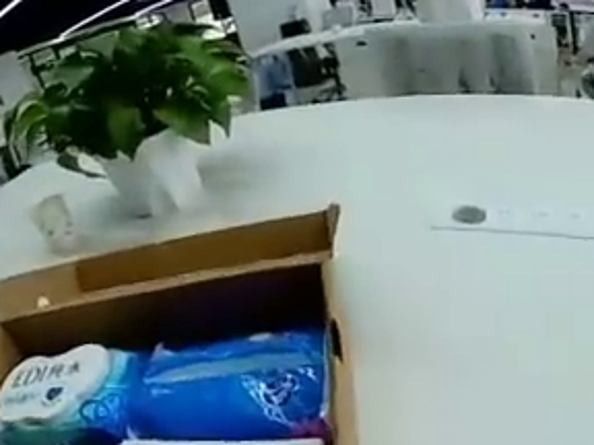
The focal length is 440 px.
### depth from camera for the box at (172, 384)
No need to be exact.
Close to 25 centimetres.

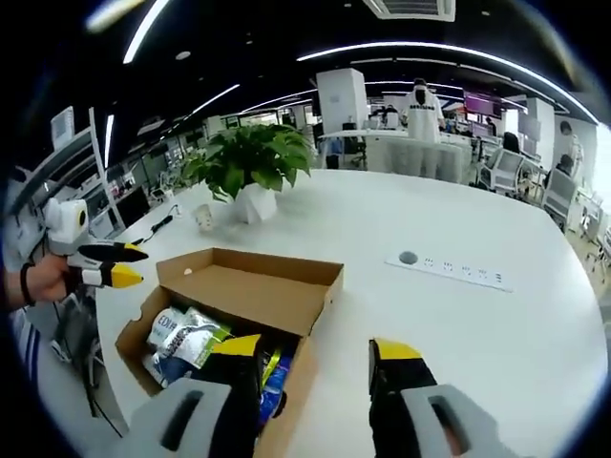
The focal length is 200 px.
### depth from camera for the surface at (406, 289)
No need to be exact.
Close to 32 centimetres.

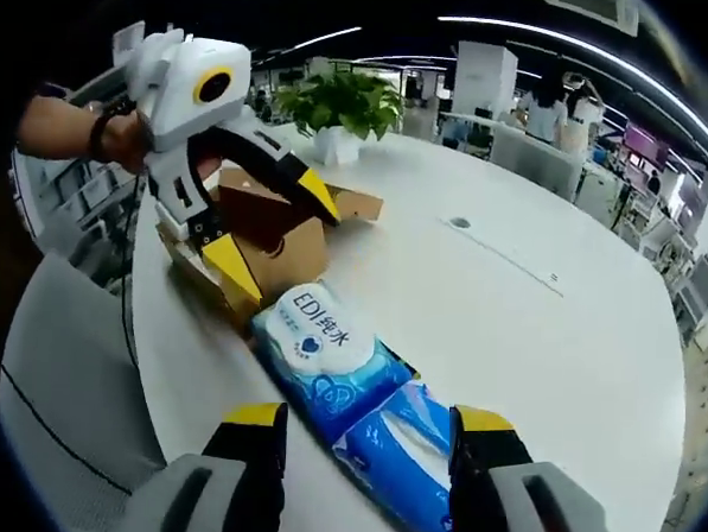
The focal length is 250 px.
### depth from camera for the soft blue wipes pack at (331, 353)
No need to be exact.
Close to 19 centimetres.

